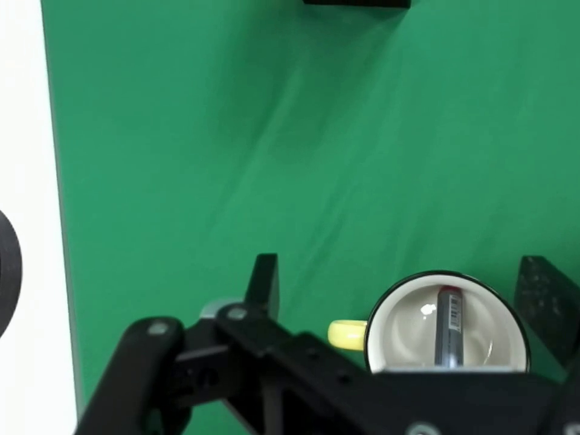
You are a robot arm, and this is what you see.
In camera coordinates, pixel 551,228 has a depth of 32 cm.
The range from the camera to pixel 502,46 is 35 cm.
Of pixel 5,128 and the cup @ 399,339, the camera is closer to the cup @ 399,339.
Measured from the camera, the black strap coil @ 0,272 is 49 cm away.
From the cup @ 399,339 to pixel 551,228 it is 15 cm.
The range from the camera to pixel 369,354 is 27 cm.
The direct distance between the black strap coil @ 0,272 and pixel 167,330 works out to 47 cm.
